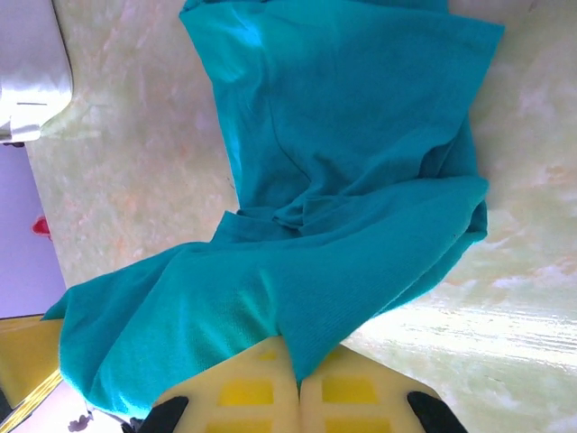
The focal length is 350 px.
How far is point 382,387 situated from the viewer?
66mm

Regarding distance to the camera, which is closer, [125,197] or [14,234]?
[125,197]

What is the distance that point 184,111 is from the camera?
34.1 centimetres

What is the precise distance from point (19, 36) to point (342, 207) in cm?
45.3

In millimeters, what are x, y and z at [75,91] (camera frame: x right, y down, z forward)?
(-287, -167, 462)

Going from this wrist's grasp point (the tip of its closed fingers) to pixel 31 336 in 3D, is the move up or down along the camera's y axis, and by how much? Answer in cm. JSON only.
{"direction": "down", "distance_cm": 2.0}

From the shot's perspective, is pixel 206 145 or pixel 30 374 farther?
pixel 206 145

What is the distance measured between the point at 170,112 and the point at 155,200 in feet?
0.352

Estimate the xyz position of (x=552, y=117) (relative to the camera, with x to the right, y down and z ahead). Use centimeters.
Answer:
(13.2, -5.0, 17.6)

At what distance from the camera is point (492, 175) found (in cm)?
19.7

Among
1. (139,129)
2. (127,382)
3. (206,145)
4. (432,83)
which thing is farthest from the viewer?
(139,129)

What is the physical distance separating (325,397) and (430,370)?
21.4 cm

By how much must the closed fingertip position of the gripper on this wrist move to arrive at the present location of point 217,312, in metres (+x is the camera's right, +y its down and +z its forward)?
(-0.027, -0.004, 0.028)

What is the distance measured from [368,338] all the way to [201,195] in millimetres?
207

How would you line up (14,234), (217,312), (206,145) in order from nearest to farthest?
(217,312)
(206,145)
(14,234)

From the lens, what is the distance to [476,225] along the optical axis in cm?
18.8

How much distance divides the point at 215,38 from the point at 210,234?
7.14 inches

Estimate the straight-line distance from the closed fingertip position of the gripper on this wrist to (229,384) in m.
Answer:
0.027

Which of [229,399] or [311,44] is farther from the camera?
[311,44]

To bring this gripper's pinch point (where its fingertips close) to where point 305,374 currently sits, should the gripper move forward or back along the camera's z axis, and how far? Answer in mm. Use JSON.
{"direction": "back", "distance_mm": 23}

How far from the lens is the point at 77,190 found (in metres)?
0.524

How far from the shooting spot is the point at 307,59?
0.236 metres

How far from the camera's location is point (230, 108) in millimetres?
285

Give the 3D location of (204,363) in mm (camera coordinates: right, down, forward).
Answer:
(-32, 53, 127)

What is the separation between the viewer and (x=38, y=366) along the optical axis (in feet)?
0.528

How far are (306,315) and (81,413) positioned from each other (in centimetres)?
85.7

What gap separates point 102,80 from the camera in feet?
1.369
